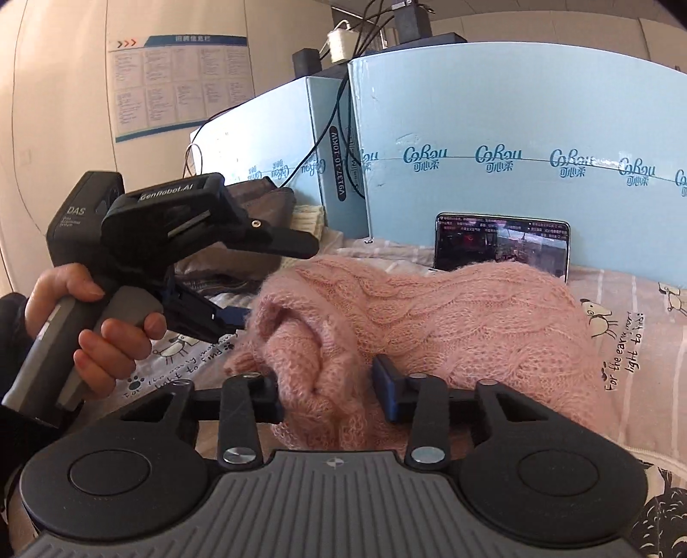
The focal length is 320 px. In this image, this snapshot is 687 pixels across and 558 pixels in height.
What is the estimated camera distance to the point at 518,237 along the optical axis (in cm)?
30.7

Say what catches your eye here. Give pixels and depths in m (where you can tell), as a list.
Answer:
- blue box (515, 120): 0.268 m
- phone (500, 247): 0.318 m
- pink sweater (430, 313)
- dog-print bedsheet (636, 326)

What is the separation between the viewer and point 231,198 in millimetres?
162

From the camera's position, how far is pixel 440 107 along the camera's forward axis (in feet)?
1.001

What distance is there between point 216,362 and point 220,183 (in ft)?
0.503

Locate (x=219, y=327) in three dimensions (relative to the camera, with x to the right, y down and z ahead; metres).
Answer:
(-0.089, 0.032, 0.241)

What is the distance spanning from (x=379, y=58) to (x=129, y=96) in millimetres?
2034

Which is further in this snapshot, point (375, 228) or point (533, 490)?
point (375, 228)

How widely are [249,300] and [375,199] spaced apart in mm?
199

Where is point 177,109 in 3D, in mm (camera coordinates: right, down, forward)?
(-1059, -1216, 1768)

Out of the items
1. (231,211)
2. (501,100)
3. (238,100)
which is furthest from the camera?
(238,100)

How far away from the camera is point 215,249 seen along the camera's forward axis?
1.162 ft

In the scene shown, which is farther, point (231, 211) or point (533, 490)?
point (231, 211)

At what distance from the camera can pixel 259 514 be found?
41mm

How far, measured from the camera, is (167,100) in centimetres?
169.3

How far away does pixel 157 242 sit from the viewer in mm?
169

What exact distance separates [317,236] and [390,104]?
8.11 inches

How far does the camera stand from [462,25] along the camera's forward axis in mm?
2677
